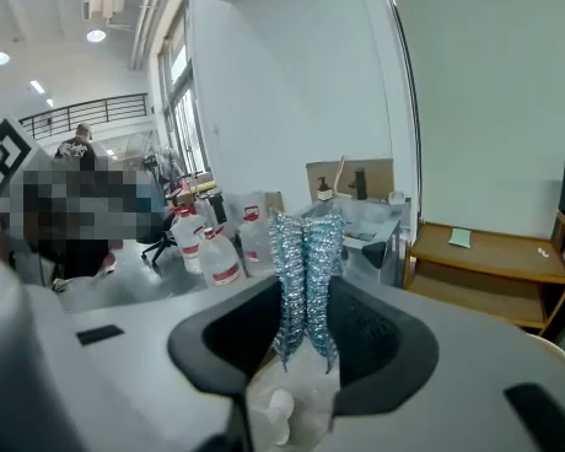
is the scrubber at pixel x=307, y=284 closer than 7 inches to the camera
(yes/no) yes
Of the two, pixel x=205, y=245 and pixel x=463, y=214, which one is farther back? Answer in a sentence. Comparing pixel x=205, y=245 with pixel x=463, y=214, the object at greater depth is pixel x=205, y=245.
What distance is pixel x=265, y=211 from the camera at? In inches, please. A rough figure will do. Answer in a sentence. As far as I can tell, pixel x=265, y=211 is 71 inches from the camera.
What's the depth to pixel x=205, y=46? In inches, please. A rough figure will do. Answer in a sentence. The camera's distance to pixel x=205, y=46 comes out to 63 inches.
Pixel x=461, y=175: more than 13 inches from the lens or not? (yes/no) yes
am i right that pixel x=240, y=165 is further from camera than pixel x=332, y=243
(yes/no) yes
What's the length of the vector from pixel x=240, y=165 to the scrubber at pixel x=307, y=284? In inches, please. A rough figure will do. Answer in a sentence. As the crow flies, pixel x=240, y=165 to the scrubber at pixel x=307, y=284 is 78 inches.
